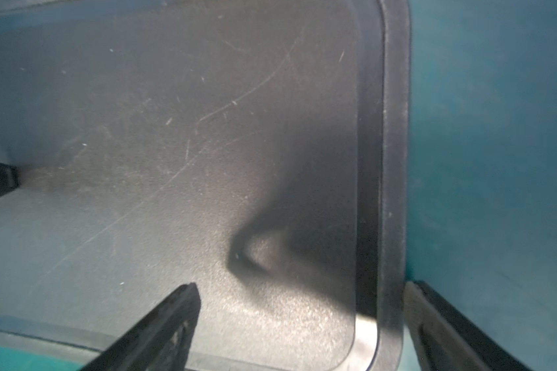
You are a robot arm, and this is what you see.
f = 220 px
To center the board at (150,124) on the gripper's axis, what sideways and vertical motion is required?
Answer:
left 78 mm and up 61 mm
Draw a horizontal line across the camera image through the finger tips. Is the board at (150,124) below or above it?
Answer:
above
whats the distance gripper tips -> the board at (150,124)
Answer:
111 mm
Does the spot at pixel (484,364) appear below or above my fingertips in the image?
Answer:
below
